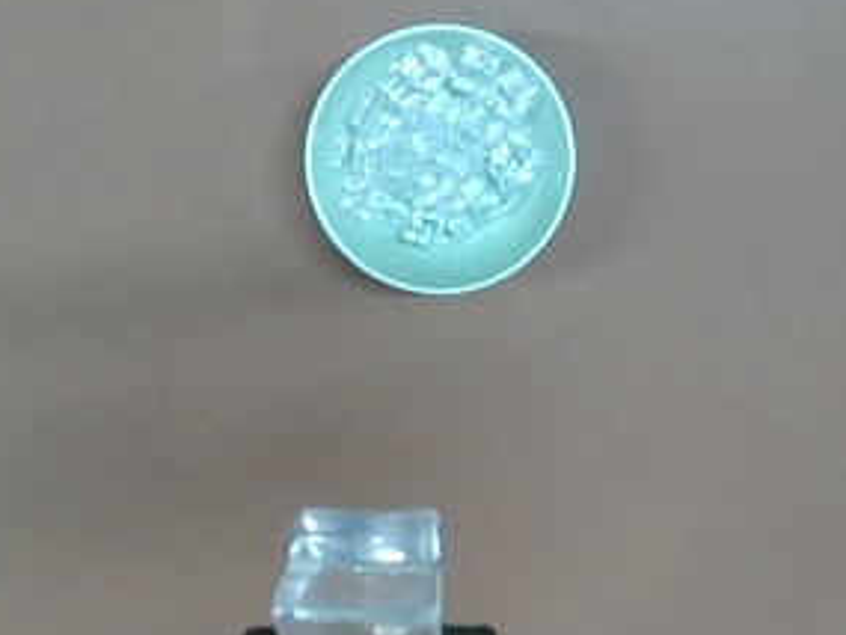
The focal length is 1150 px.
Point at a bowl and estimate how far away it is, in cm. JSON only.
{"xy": [437, 158], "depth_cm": 60.0}
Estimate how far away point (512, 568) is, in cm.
66.6
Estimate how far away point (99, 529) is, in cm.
66.3
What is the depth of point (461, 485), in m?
0.66
